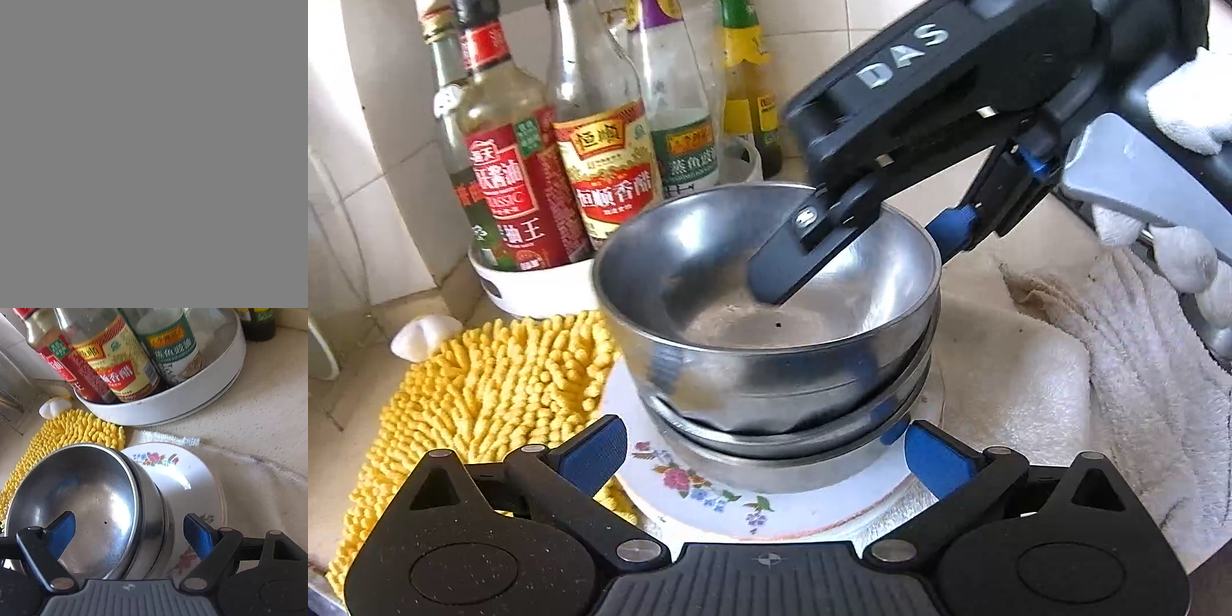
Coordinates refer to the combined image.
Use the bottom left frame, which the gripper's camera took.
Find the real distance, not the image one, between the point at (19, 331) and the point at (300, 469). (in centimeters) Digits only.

47.3

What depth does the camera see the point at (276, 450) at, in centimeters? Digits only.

22.3

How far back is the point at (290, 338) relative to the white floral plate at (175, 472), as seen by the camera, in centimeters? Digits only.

5.9

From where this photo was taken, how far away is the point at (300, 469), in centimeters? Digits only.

20.1

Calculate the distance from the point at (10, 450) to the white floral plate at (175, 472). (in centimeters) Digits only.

44.4

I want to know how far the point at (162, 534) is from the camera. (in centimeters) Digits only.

12.6

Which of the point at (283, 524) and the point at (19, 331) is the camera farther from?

point at (19, 331)

